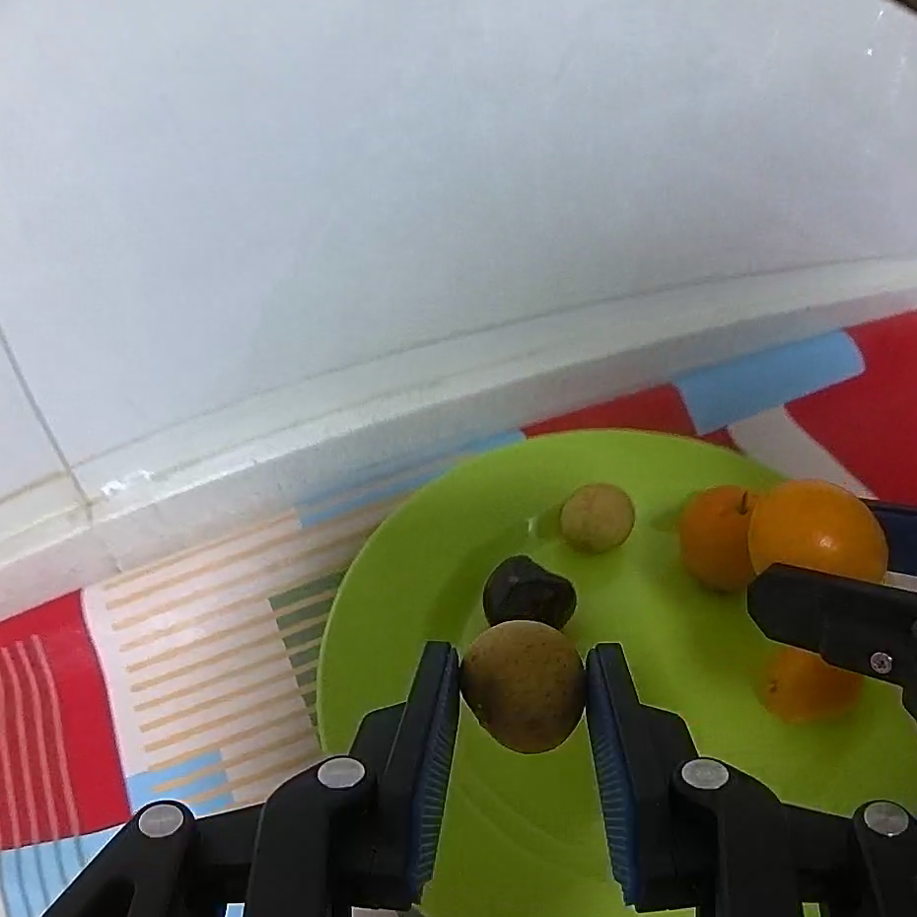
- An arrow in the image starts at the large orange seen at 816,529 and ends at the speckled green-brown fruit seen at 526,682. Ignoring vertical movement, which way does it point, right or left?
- left
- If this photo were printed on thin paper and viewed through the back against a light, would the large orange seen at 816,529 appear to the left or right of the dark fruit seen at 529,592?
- left
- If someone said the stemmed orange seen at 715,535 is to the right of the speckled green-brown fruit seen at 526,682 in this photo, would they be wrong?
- no
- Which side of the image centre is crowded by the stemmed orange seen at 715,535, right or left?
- right
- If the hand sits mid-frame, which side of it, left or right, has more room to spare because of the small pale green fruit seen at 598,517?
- left
